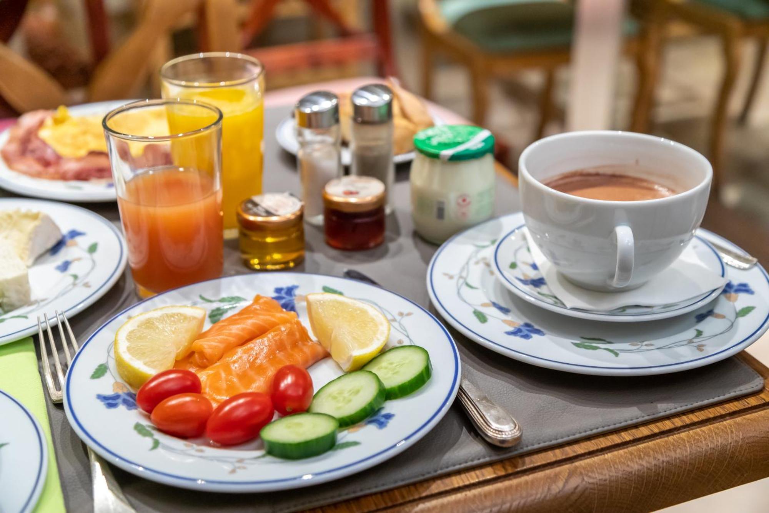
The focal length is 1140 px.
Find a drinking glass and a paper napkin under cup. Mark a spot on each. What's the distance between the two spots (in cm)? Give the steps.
Drinking glass: pixel (168, 190), depth ≈ 74.7 cm
Paper napkin under cup: pixel (645, 295), depth ≈ 70.0 cm
Gap across the image ≈ 30.8 cm
Depth gap = 74.7 − 70.0 = 4.7 cm
Straight-line distance = √(gap across the image² + depth gap²) = √(30.8² + 4.7²) = 31.2 cm
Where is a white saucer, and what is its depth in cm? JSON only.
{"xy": [541, 296], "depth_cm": 70.7}
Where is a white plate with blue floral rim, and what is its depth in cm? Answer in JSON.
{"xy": [248, 460], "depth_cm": 58.7}
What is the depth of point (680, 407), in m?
0.639
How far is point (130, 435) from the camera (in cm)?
59.9
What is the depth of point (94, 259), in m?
0.775
